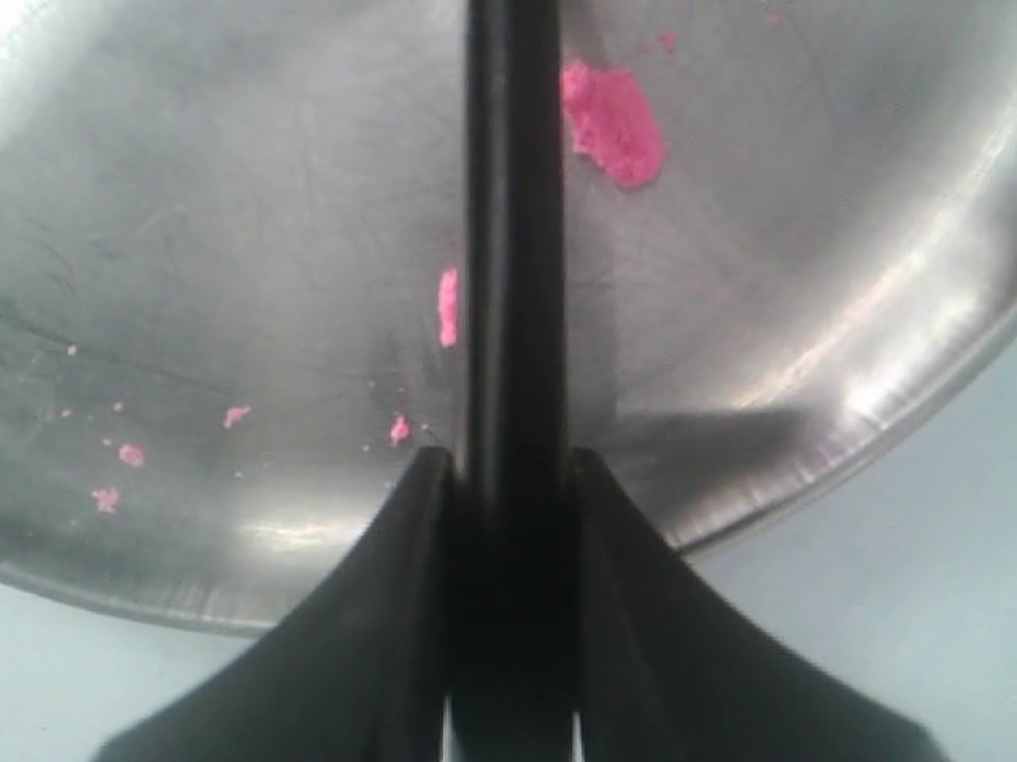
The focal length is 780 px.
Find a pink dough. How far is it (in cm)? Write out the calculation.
Location: (606, 103)
Edge pixels: (585, 64), (635, 186)
Size in pixels = √((635 − 585)² + (186 − 64)²) = 132 px
True size ≈ 2.1 cm
Distance from the camera = focal length × true size ÷ size in pixels = 780 × 2.1 ÷ 132 = 12.4 cm
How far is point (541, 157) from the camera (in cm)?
12.2
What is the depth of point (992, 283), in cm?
13.3
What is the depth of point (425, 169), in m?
0.13
